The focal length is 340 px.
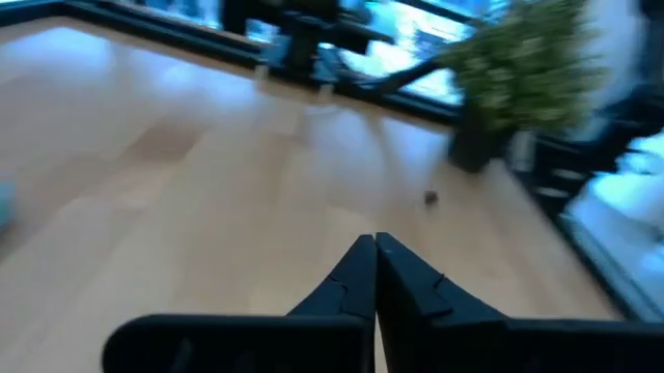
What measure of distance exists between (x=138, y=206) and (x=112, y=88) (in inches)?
8.09

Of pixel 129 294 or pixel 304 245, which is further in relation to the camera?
pixel 304 245

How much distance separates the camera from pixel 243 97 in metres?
0.452

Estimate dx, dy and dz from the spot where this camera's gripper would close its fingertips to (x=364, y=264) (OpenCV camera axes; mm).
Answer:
(-3, -1, -30)

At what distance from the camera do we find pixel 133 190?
26.0 centimetres

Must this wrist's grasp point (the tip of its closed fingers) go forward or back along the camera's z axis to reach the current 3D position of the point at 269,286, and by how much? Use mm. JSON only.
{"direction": "forward", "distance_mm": 117}

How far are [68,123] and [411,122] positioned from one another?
1.503 feet

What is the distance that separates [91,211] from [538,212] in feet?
1.592

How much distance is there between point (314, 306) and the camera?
0.201 feet

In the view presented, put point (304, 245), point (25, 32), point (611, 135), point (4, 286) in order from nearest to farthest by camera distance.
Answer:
1. point (4, 286)
2. point (304, 245)
3. point (25, 32)
4. point (611, 135)

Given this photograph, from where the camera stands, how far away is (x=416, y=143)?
50.2 centimetres

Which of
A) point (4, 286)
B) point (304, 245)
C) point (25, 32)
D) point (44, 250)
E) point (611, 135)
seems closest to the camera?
point (4, 286)

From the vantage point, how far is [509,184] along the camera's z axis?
485 mm

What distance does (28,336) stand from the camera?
0.535 feet

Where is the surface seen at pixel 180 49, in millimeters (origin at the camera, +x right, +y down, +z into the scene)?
(-245, -223, 526)

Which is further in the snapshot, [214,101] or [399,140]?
[399,140]

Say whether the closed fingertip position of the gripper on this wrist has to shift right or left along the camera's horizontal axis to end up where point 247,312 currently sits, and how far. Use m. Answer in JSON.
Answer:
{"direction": "left", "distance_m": 0.064}

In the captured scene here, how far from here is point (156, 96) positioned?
0.385 meters

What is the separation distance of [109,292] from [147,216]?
2.64 inches

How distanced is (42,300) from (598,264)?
0.483m

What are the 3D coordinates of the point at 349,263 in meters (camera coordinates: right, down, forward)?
(0.003, 0.018, 0.080)

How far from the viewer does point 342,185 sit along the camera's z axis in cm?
35.3

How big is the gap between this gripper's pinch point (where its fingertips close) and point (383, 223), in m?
0.215

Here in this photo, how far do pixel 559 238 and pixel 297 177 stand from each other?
1.054ft

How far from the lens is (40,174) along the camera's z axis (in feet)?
0.804

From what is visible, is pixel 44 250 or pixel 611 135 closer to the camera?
pixel 44 250

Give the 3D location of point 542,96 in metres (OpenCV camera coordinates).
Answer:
(0.217, -0.098, 0.350)
